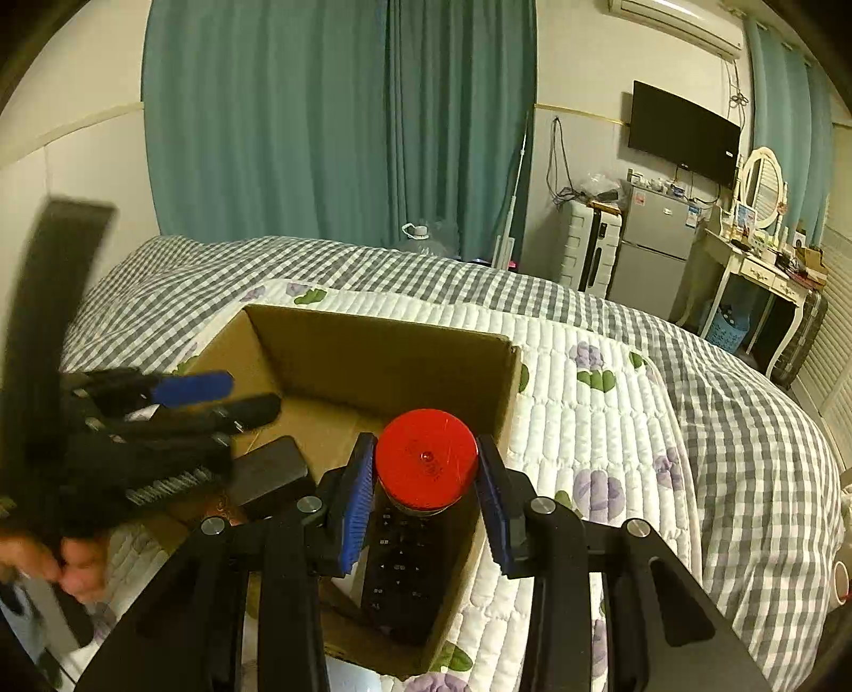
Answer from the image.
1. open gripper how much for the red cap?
That'd be about 3.4 cm.
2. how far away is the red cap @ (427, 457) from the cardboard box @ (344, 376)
About 17.6 cm, straight-line.
